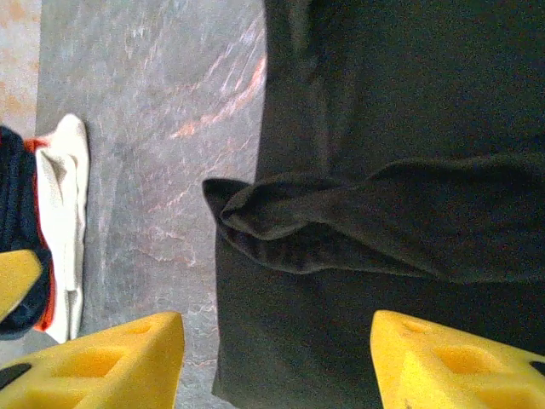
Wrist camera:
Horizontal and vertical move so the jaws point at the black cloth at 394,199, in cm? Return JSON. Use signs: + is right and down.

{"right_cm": 4.2, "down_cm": -2.1}

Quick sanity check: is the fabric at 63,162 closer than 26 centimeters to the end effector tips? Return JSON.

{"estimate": false}

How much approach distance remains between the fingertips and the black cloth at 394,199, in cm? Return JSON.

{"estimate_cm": 3.8}

